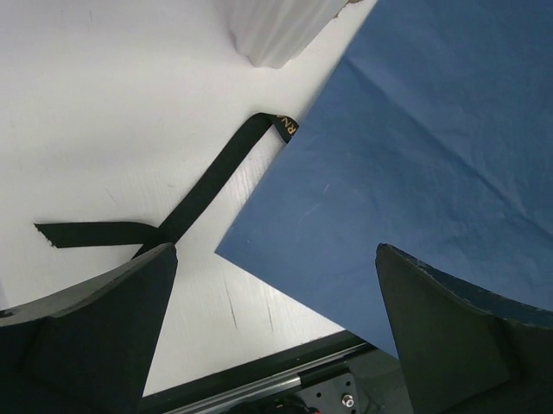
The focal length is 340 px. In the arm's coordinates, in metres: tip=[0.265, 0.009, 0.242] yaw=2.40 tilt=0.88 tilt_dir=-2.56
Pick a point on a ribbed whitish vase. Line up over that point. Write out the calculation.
Ribbed whitish vase: pixel (271, 30)
Going straight down, the gripper lands at: (219, 219)
Offset right in the picture ≈ 0.036 m
Offset up in the picture ≈ 0.165 m
Picture right, in the arm's axes = (cos(yaw), sin(yaw)) = (cos(2.40), sin(2.40)) = (-0.737, 0.675)
Picture up, in the arm's axes = (-sin(yaw), cos(yaw)) = (-0.675, -0.737)
Move = offset right × picture right + offset up × picture up = 0.036 × (-0.737, 0.675) + 0.165 × (-0.675, -0.737) = (-0.138, -0.097) m
Goal = tip + move = (0.265, 0.009) + (-0.138, -0.097) = (0.127, -0.088) m
Distance to move = √((-0.138)² + (-0.097)²) = 0.169 m
Lined up before the move (within 0.02 m)? 0.169 ≥ 0.02, so no
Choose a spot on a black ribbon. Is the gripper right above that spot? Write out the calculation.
Black ribbon: pixel (87, 233)
Going straight down, the gripper lands at: (219, 219)
Offset right in the picture ≈ -0.129 m
Offset up in the picture ≈ -0.011 m
Picture right, in the arm's axes = (cos(yaw), sin(yaw)) = (cos(2.40), sin(2.40)) = (-0.737, 0.675)
Picture up, in the arm's axes = (-sin(yaw), cos(yaw)) = (-0.675, -0.737)
Move = offset right × picture right + offset up × picture up = -0.129 × (-0.737, 0.675) + (-0.011) × (-0.675, -0.737) = (0.102, -0.079) m
Goal = tip + move = (0.265, 0.009) + (0.102, -0.079) = (0.367, -0.070) m
Distance to move = √(0.102² + (-0.079)²) = 0.129 m
Lined up (within 0.02 m)? 0.129 ≥ 0.02, so no
